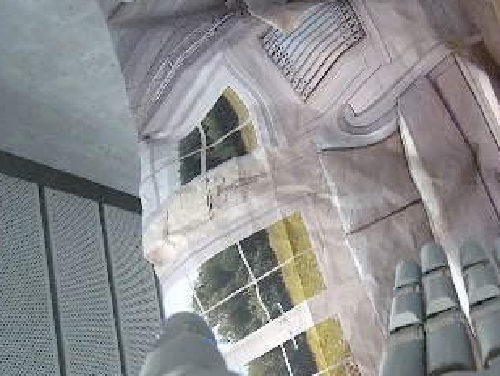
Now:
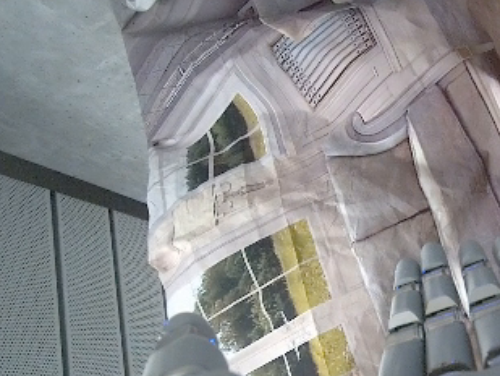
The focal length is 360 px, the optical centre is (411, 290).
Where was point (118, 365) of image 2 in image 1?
[115, 359]
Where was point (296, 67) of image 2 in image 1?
[287, 59]
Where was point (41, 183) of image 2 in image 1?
[28, 178]
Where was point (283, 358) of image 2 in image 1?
[281, 349]
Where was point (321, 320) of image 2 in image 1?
[317, 310]
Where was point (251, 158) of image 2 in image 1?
[243, 151]
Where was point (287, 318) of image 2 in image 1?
[284, 309]
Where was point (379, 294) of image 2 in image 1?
[373, 284]
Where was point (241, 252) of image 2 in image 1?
[237, 245]
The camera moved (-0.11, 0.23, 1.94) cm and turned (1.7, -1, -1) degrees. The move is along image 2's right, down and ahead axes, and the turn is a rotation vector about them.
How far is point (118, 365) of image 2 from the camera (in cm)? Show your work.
Same point in image 1: (115, 359)
Lens distortion: small, but non-square pixels can throw off triangulation
Depth by eye ≈ 129.2 cm
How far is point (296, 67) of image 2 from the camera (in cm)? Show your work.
Same point in image 1: (287, 59)
Lens distortion: small, but non-square pixels can throw off triangulation
Depth by eye ≈ 70.7 cm
